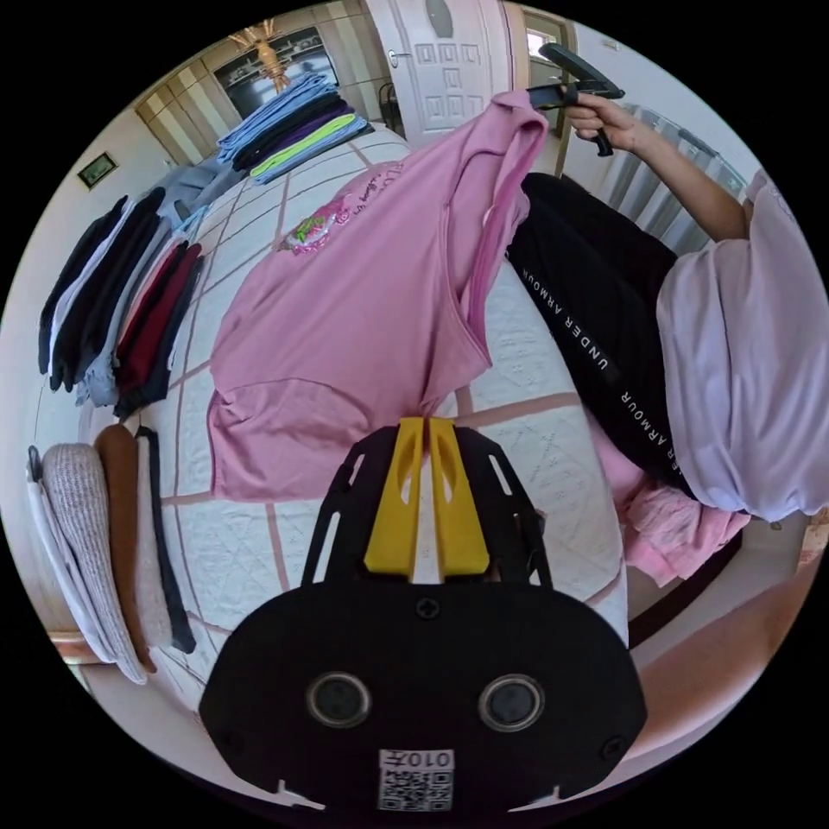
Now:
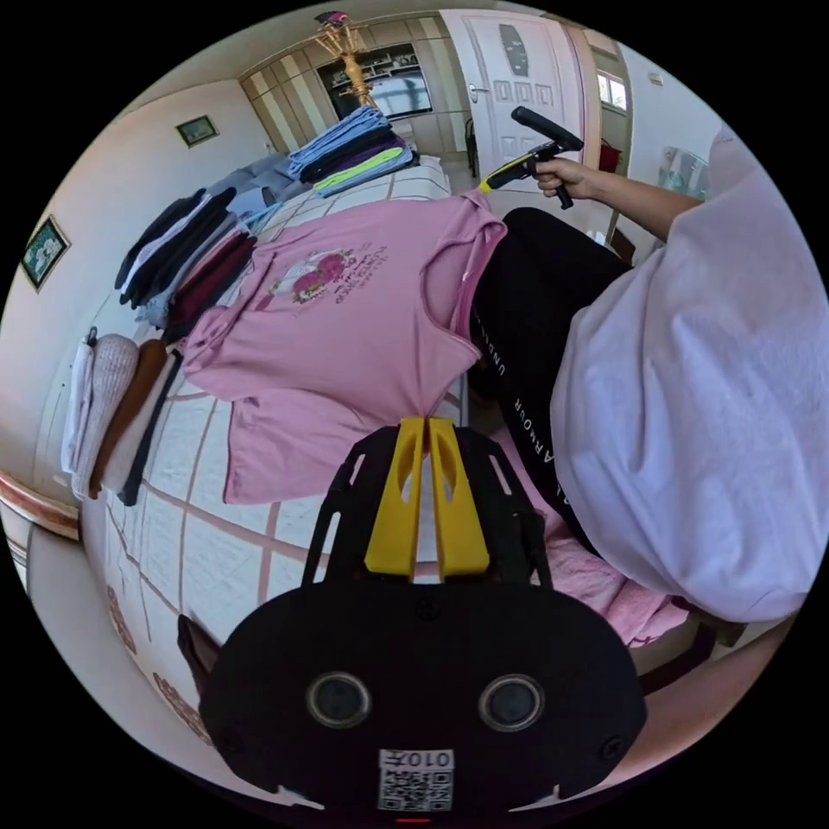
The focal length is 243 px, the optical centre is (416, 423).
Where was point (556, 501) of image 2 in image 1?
[659, 467]
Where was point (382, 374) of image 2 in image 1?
[554, 406]
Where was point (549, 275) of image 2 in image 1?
[605, 256]
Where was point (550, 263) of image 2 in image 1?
[597, 241]
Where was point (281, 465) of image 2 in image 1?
hidden
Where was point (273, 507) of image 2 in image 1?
hidden
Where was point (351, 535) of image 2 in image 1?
on the gripper
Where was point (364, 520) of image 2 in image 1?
on the gripper
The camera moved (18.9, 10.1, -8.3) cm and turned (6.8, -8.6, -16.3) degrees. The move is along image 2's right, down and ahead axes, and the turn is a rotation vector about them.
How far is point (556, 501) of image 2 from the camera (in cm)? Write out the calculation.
In image 1: (659, 467)
Lens distortion: too large to triangulate
Estimated depth ≈ 26.2 cm
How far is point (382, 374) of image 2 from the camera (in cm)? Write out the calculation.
In image 1: (554, 406)
Lens distortion: too large to triangulate
Estimated depth ≈ 26.2 cm
